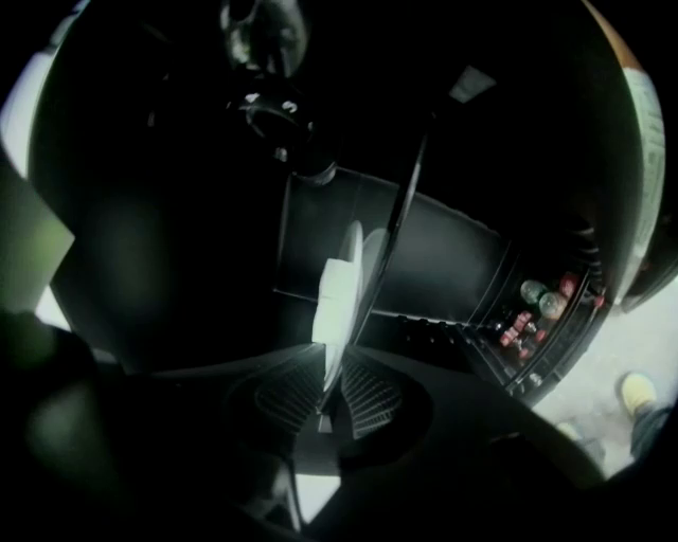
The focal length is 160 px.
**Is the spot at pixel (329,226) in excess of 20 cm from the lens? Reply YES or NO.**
YES

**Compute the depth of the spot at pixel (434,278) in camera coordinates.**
approx. 37.4 cm

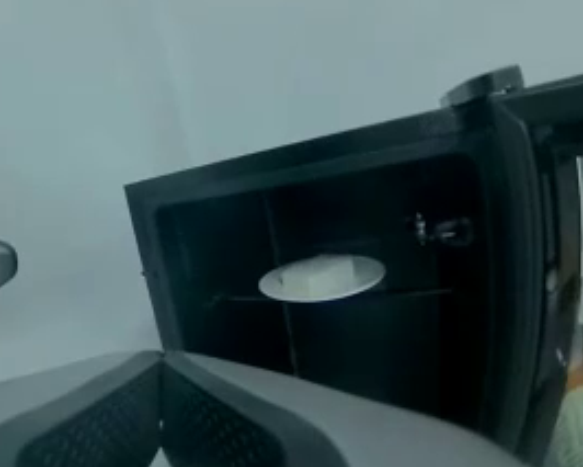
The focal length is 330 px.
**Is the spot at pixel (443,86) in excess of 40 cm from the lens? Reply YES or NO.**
YES

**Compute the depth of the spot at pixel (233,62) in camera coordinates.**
approx. 77.8 cm

